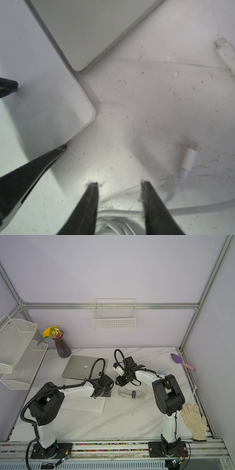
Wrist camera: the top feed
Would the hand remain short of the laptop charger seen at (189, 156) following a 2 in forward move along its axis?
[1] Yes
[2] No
2
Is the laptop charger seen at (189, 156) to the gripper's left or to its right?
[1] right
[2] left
1
